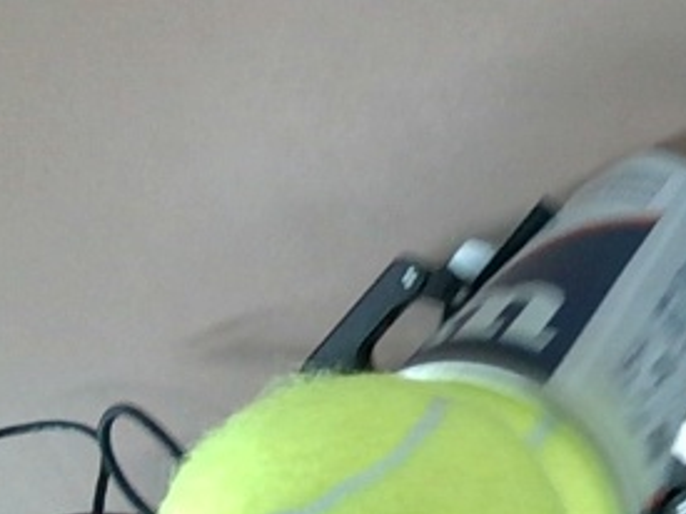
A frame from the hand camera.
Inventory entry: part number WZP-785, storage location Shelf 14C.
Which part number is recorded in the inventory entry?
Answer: WZP-785
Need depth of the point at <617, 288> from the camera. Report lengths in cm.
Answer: about 27.2 centimetres
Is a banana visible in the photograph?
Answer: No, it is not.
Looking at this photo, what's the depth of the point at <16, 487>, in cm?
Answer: about 71.4 centimetres
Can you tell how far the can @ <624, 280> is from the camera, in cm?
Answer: about 27.6 centimetres
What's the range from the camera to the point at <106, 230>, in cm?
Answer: about 56.7 centimetres
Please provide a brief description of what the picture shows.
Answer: The picture shows a fuzzy yellow-green tennis ball in the foreground, with a labelled can, a black object and a looped black cable near a plain beige-brown surface.
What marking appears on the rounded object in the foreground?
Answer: A curved grey line
